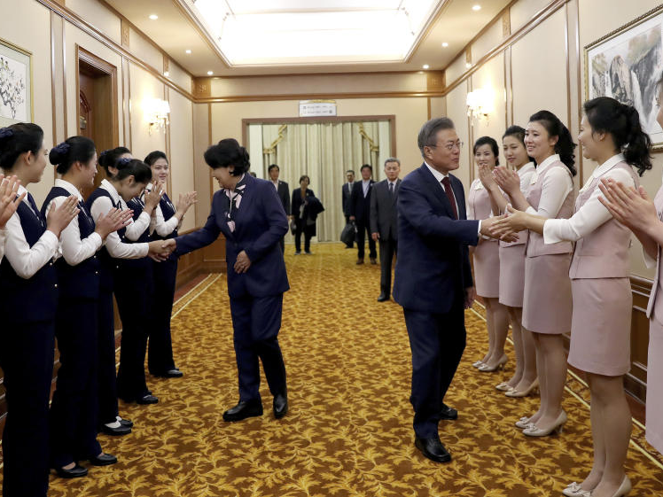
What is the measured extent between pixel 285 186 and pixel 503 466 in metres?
9.41

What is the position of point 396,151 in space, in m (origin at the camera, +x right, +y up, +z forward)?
(1.25, 1.88, 11.37)

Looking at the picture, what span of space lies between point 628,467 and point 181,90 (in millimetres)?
8908

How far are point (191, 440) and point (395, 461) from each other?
4.07ft

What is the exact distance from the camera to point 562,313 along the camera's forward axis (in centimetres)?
336

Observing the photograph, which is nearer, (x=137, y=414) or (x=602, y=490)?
(x=602, y=490)

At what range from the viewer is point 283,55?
34.4ft

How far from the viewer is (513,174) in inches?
126

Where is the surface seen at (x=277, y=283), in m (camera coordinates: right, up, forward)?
(-0.35, -0.23, 3.78)

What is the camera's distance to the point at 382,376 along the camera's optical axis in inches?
187

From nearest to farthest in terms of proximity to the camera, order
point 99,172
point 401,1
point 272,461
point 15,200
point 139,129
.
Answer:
1. point 15,200
2. point 272,461
3. point 99,172
4. point 139,129
5. point 401,1

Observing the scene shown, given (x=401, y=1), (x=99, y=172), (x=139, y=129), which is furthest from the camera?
(x=401, y=1)

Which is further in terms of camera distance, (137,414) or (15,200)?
(137,414)

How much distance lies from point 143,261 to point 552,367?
108 inches

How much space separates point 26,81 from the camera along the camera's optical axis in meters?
4.69

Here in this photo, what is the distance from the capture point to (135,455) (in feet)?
10.9

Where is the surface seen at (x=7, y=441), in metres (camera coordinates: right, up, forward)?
(-1.42, -0.85, 2.51)

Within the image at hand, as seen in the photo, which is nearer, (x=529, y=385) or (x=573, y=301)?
(x=573, y=301)

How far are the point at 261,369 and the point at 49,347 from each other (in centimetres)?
269

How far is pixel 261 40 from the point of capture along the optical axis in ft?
33.8

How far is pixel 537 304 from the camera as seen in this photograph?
3.41 metres

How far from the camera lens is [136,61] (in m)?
7.66

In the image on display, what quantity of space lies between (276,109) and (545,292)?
8.74 meters
